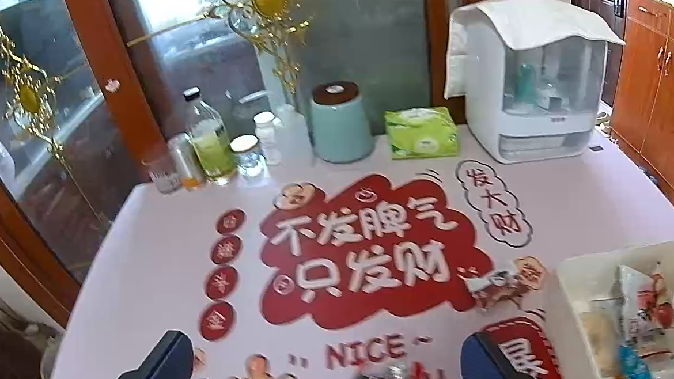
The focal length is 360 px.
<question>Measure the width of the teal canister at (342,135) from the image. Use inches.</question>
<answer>Maybe 4.0 inches.</answer>
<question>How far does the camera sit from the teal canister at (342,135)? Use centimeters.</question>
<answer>Estimated at 61.2 centimeters.</answer>
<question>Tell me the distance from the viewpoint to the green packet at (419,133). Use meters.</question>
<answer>It's 0.591 meters away.</answer>
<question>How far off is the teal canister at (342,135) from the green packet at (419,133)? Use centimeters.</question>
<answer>Around 13.7 centimeters.</answer>
